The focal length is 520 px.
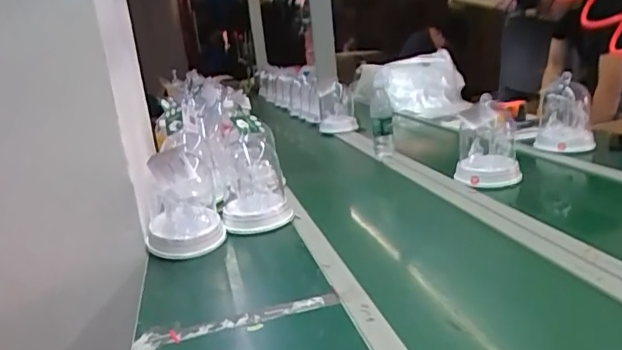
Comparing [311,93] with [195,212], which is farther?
[311,93]

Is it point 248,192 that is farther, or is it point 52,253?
point 248,192

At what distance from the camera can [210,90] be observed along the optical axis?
6.738ft

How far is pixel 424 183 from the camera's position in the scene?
1299 mm

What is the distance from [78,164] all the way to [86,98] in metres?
0.121

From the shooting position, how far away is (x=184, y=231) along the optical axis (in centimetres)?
100.5

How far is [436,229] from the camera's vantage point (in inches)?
54.34

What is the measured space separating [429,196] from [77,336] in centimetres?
81.7

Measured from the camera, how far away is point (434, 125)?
75.89 inches

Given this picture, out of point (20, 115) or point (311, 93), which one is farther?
point (311, 93)

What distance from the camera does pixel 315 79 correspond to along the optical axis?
7.281ft

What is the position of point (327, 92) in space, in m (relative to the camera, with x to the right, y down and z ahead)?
(0.065, -0.335, 2.092)

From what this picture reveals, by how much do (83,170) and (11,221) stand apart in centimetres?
15.7

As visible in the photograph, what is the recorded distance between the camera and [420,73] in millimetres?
2326

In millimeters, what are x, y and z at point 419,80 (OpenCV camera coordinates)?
(481, -423, 2299)

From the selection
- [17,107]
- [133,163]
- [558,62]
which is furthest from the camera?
[558,62]

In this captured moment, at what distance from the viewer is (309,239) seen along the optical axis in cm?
102.9

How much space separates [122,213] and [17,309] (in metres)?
0.256

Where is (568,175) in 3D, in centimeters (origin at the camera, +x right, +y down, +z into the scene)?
(66.2, 0.0, 132.8)

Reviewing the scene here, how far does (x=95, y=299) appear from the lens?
943 millimetres

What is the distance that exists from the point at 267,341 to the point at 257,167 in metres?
0.541

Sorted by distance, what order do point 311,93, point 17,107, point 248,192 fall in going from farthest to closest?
point 311,93, point 248,192, point 17,107

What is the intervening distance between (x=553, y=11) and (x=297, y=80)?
1.256m
